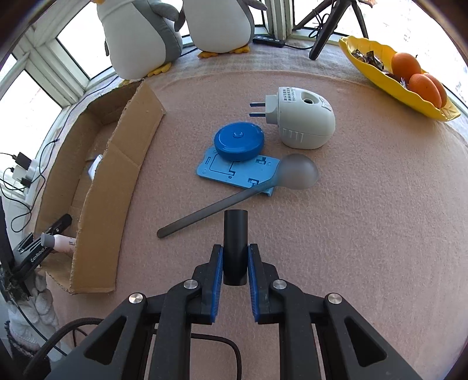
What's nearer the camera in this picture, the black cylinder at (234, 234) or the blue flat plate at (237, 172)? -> The black cylinder
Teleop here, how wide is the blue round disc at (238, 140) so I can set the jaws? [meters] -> 0.049 meters
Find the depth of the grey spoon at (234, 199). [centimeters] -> 15.7 centimeters
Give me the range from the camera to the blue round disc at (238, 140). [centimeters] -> 16.5 centimeters
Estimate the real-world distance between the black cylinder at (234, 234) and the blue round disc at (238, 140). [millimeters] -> 93 millimeters
